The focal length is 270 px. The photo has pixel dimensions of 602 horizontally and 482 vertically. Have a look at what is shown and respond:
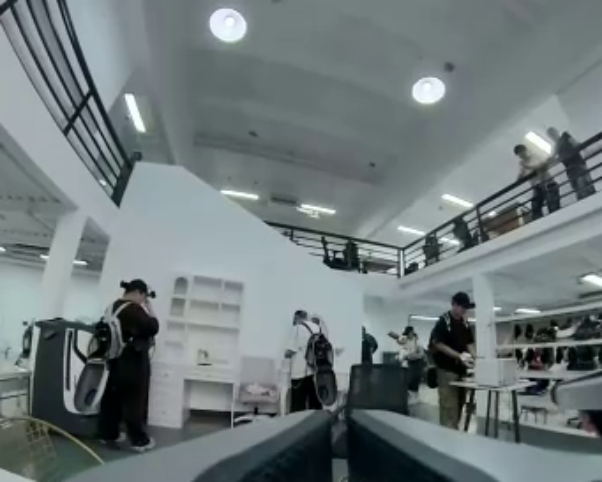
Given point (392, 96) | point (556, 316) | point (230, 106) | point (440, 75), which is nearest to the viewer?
point (556, 316)

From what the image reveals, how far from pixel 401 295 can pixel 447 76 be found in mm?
4652

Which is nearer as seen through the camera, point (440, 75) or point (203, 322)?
point (203, 322)

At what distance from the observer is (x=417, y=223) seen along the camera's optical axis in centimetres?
831.1

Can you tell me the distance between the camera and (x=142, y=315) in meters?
2.18

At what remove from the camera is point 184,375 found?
2751mm

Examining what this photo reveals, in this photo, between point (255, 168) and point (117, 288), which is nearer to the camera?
point (117, 288)

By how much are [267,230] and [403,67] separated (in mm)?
3793

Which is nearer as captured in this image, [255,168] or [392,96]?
[392,96]

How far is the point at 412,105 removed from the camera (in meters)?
4.89

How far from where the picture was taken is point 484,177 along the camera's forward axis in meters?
5.82

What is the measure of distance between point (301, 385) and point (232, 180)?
652.6 cm

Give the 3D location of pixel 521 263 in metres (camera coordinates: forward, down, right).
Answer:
(3.225, 0.266, 3.331)

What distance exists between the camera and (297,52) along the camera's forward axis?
14.380ft

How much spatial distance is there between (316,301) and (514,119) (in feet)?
15.04

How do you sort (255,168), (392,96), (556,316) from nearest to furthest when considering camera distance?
(556,316)
(392,96)
(255,168)

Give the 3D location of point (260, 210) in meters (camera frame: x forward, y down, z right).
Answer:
(8.889, -1.005, -1.348)

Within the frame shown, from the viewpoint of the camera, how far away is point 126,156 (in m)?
3.92

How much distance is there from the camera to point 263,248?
3.99 metres

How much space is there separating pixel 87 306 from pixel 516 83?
30.565ft

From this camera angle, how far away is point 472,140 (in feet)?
14.85

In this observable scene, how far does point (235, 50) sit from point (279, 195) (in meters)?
4.54

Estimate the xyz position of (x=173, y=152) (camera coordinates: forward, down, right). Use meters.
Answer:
(5.684, -1.991, -2.828)
